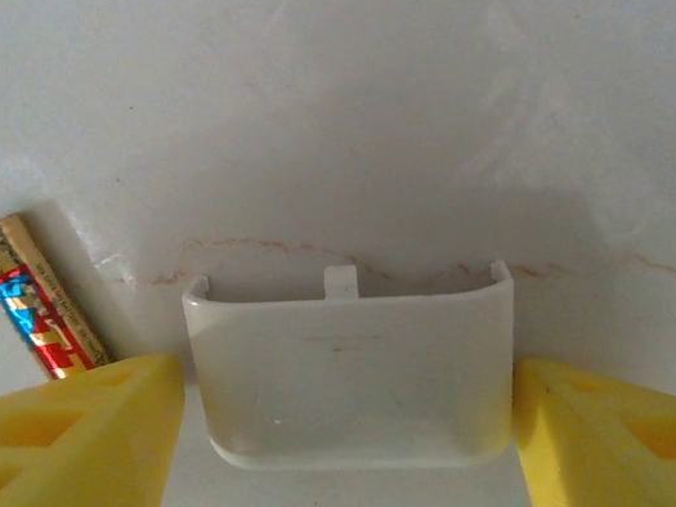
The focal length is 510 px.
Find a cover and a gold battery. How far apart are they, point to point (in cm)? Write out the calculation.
Cover: at (350, 372), depth ≈ 7.6 cm
Gold battery: at (32, 295), depth ≈ 8.7 cm
Offset across the image ≈ 5.6 cm
Depth offset = 8.7 − 7.6 = 1.1 cm
Straight-line distance = √(offset across the image² + depth offset²) = √(5.6² + 1.1²) = 5.7 cm
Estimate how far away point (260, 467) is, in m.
0.08
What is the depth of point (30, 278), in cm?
8.7
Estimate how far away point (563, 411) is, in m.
0.07
